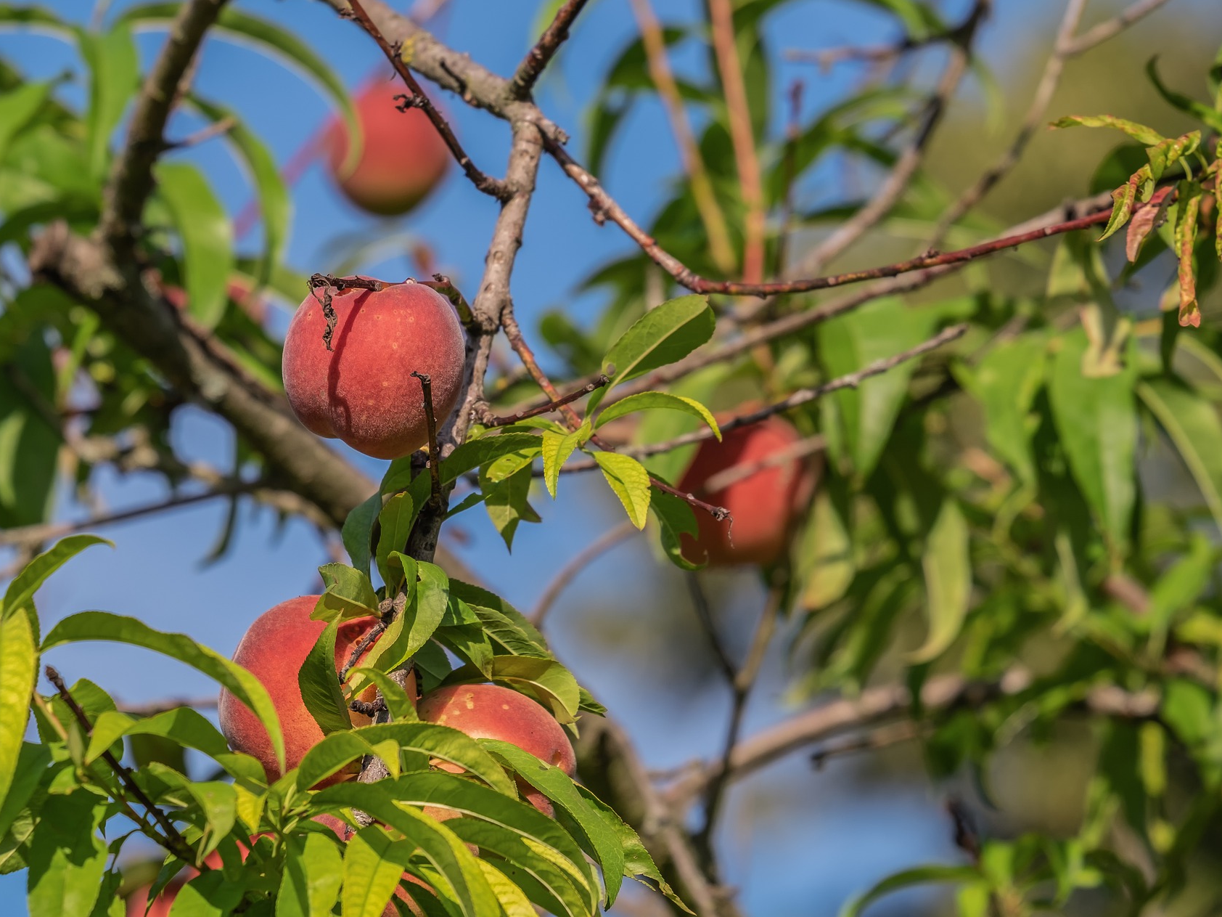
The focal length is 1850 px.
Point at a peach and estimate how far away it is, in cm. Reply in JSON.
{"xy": [281, 680], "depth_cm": 73.7}
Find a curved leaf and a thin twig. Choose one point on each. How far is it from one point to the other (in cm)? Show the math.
Curved leaf: pixel (179, 653), depth: about 63.2 cm
Thin twig: pixel (125, 775), depth: about 65.6 cm
Gap in the image plane: about 5.2 cm
Depth gap = 65.6 - 63.2 = 2.4 cm
Straight-line distance = sqrt(gap in the image plane^2 + depth gap^2) = sqrt(5.2^2 + 2.4^2) = 5.7 cm
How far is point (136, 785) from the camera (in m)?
0.666
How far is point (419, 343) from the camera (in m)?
0.726
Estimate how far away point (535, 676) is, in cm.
75.8
